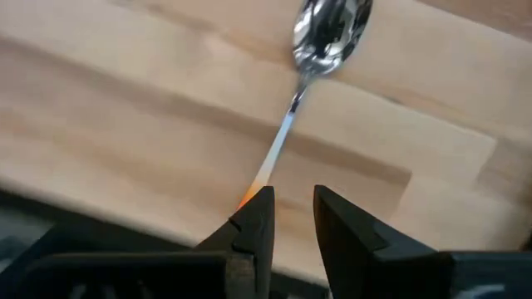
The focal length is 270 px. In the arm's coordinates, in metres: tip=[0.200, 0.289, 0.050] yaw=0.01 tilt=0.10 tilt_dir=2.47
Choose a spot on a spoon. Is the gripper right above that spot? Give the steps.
Spoon: at (320, 46)
Spot straight below the gripper: (295, 150)
Offset right in the image: about 0.013 m
Offset up in the image: about 0.061 m
Image right, in the arm's axes = (cos(yaw), sin(yaw)) = (cos(0.01), sin(0.01)) = (1.000, 0.010)
Image up, in the arm's axes = (-sin(yaw), cos(yaw)) = (-0.010, 1.000)
Move = offset right * image right + offset up * image up = 0.013 * (1.000, 0.010) + 0.061 * (-0.010, 1.000) = (0.012, 0.061) m
Target = tip + move = (0.200, 0.289) + (0.012, 0.061) = (0.212, 0.350) m
Distance to move = sqrt(0.012^2 + 0.061^2) = 0.062 m
Lined up (within 0.02 m)? 0.062 >= 0.02, so no
